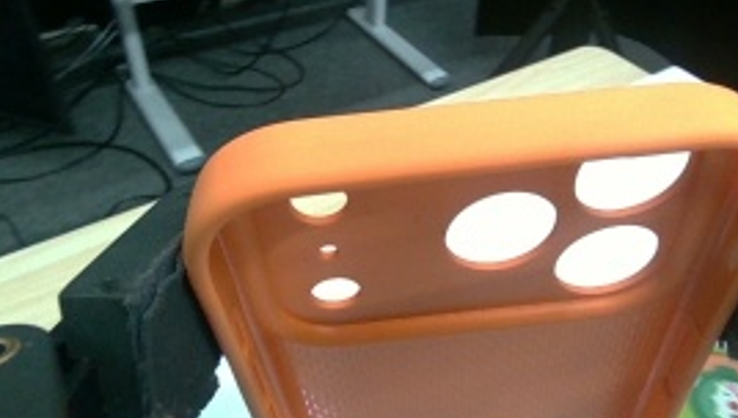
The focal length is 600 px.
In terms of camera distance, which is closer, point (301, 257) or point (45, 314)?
point (301, 257)

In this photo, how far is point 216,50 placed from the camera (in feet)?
5.940

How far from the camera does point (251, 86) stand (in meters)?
1.694

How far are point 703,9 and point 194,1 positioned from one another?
4.889 feet

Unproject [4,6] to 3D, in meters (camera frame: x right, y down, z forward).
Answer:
(-0.673, -0.377, 1.141)

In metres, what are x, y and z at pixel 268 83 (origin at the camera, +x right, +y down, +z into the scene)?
(-0.280, -0.356, 1.704)

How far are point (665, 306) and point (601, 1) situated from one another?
5.291 ft

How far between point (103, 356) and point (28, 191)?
4.992 ft

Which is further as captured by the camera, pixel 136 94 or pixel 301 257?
pixel 136 94

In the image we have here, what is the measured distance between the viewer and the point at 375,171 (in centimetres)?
6.2

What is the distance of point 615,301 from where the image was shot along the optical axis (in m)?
0.087

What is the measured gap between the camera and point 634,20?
137.5 centimetres

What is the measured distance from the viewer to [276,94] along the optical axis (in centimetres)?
167.1

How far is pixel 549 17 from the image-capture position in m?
1.553

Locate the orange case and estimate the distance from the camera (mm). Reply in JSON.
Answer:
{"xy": [486, 295], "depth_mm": 85}

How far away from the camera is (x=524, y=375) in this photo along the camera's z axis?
3.81 inches

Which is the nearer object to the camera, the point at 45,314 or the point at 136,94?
the point at 45,314

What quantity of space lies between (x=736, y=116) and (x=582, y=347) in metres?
0.045
